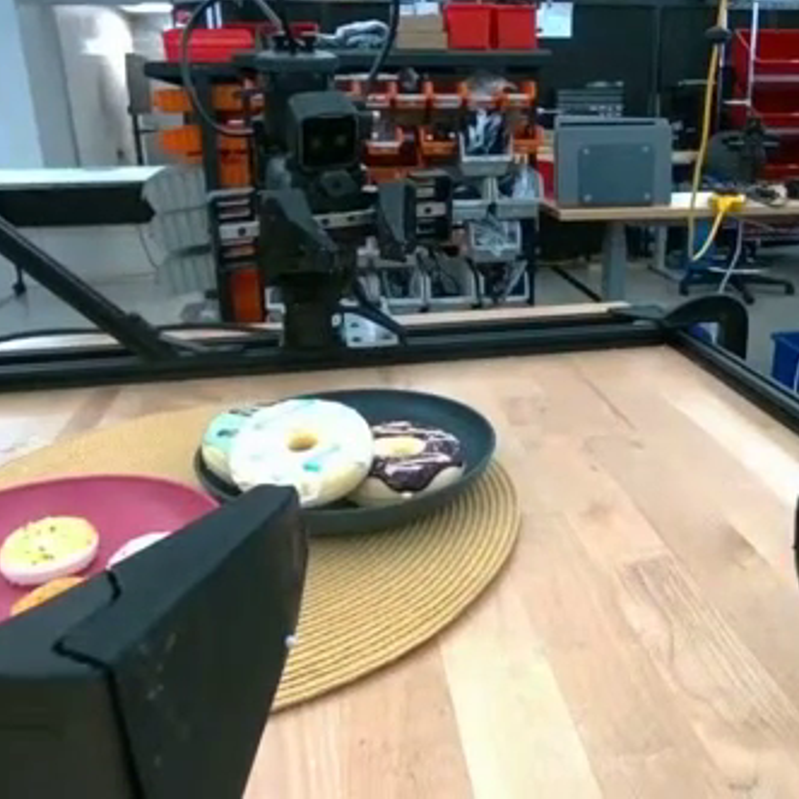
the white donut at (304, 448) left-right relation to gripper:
Left.
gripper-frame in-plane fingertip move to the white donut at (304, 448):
115 mm to the left, then 155 mm down.
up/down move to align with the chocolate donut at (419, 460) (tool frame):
168 mm down.
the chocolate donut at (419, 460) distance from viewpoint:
486 mm.
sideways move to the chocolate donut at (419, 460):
46 mm to the left.
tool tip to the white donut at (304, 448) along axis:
329 mm.
